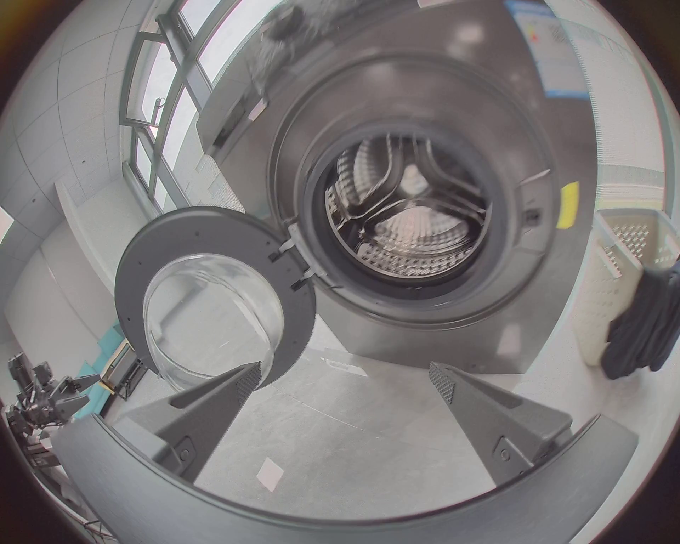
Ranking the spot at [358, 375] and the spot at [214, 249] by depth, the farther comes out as the spot at [358, 375].
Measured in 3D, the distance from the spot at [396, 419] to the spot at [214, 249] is 60.9 centimetres.
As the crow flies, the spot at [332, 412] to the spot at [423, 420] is 28.6 centimetres.
